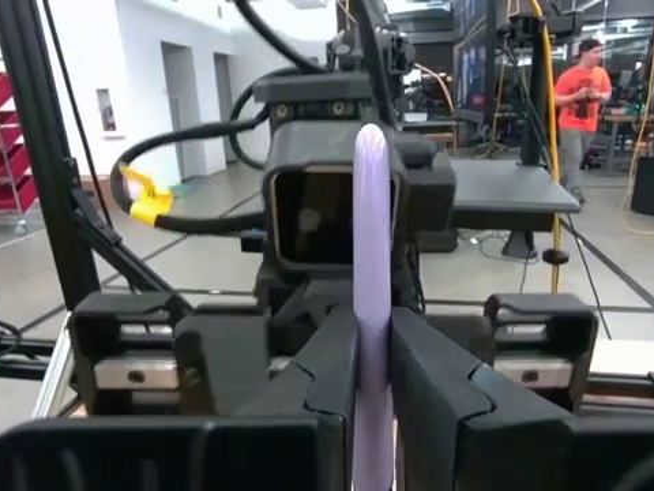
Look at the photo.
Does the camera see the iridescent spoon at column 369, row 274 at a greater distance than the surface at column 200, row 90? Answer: no
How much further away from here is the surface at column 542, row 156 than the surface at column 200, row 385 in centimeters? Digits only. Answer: 99.0
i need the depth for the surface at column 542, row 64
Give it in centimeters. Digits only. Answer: 100.7
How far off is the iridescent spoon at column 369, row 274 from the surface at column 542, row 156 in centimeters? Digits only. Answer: 119.6
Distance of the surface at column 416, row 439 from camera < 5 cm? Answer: no
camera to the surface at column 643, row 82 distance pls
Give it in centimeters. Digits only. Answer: 454.0
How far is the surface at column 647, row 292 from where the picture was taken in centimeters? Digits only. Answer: 253.5
